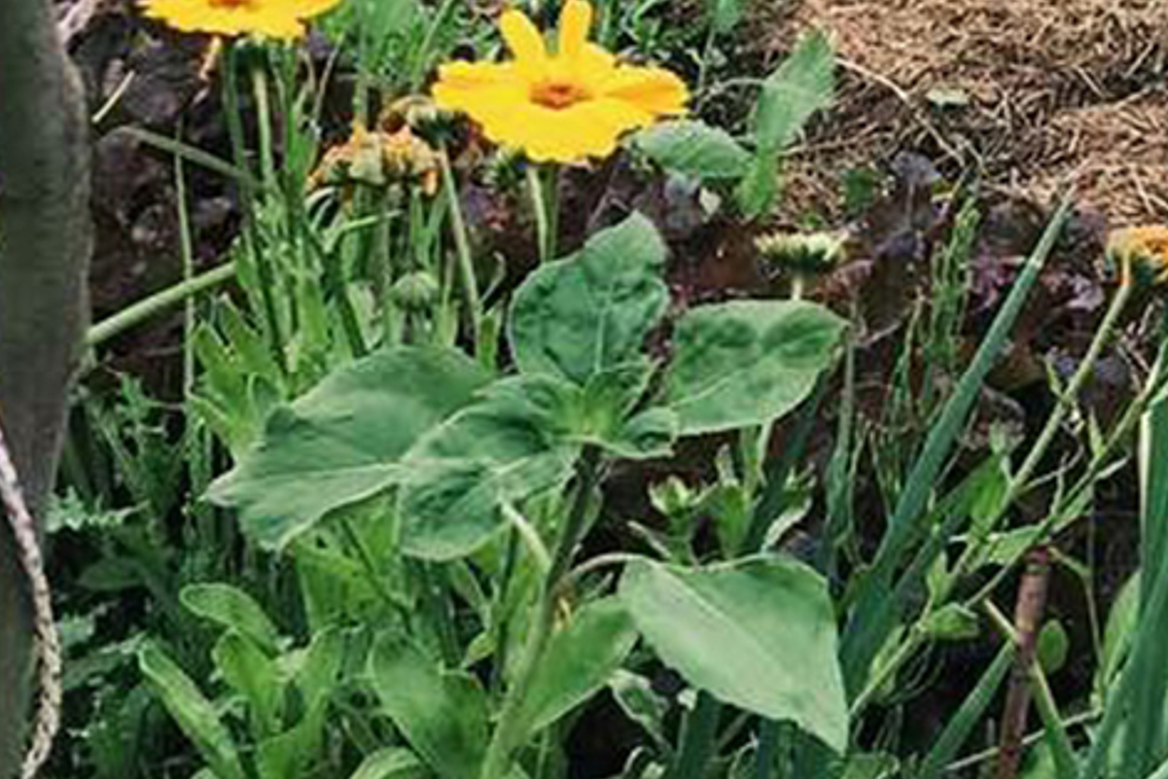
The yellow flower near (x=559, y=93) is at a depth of 131.0 centimetres.
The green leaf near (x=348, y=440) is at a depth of 116.3 centimetres.
